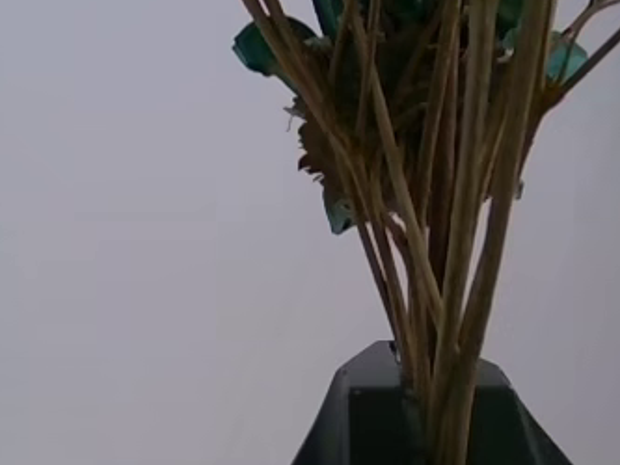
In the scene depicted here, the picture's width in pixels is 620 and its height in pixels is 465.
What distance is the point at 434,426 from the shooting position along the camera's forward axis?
6.8 cm

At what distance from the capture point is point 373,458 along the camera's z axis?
6.5 cm

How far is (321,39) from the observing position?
3.77 inches

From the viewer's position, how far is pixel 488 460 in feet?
0.210

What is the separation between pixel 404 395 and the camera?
0.072 m

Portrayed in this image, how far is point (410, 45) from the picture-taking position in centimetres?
8.9

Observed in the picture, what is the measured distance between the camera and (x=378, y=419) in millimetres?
69
